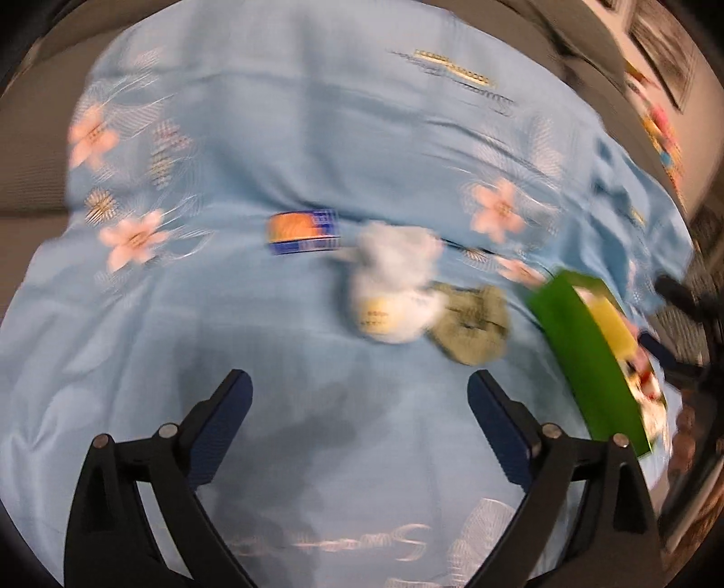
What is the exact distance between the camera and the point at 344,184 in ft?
1.072

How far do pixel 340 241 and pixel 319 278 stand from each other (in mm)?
70

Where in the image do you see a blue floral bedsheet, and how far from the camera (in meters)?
[281,344], 0.227 meters

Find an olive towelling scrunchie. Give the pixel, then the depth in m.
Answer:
(471, 324), 0.269 m

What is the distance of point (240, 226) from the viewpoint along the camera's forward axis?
318mm

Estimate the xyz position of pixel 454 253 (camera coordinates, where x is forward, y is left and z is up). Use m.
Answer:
(0.387, -0.134, 0.062)

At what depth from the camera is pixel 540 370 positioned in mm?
271

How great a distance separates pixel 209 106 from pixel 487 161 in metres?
0.363

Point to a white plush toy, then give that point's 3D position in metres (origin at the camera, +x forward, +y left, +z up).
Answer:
(393, 290), at (0.211, -0.024, 0.005)

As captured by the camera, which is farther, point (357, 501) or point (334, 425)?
point (334, 425)

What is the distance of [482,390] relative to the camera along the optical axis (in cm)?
9.8

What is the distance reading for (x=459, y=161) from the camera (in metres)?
0.313

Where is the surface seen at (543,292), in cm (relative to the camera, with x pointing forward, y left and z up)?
(31.6, -24.3, 0.5)

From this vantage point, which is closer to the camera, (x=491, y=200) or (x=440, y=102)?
(x=440, y=102)

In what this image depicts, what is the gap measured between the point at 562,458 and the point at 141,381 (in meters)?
0.258

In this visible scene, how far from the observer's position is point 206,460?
0.066 m

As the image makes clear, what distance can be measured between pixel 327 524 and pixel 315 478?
0.036 m

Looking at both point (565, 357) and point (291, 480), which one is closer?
point (291, 480)

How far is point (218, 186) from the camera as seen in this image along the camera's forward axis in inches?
12.25

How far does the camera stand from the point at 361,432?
192mm
